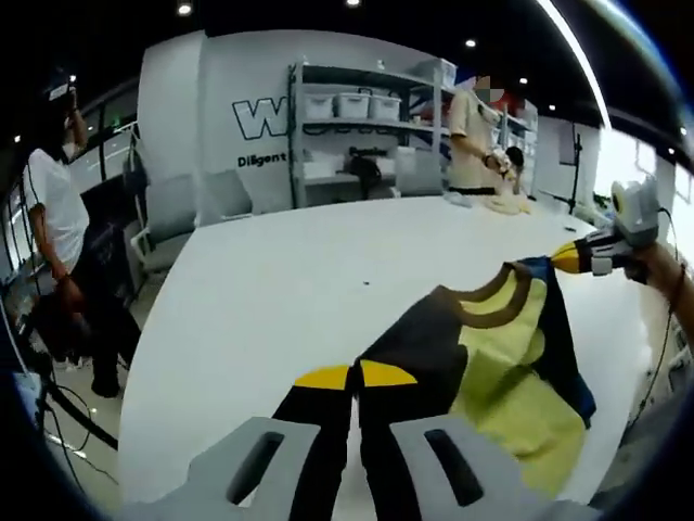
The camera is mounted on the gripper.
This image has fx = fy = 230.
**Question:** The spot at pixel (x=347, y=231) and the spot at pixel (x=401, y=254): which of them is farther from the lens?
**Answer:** The spot at pixel (x=347, y=231).

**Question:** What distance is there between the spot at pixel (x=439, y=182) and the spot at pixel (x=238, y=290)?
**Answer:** 238.3cm.

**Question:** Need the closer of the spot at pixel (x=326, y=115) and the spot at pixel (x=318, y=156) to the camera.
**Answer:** The spot at pixel (x=326, y=115).

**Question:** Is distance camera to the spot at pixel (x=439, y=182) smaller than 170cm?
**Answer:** No.

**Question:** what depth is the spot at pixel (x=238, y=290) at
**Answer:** 43.4cm.

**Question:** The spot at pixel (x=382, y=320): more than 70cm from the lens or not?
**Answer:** No.

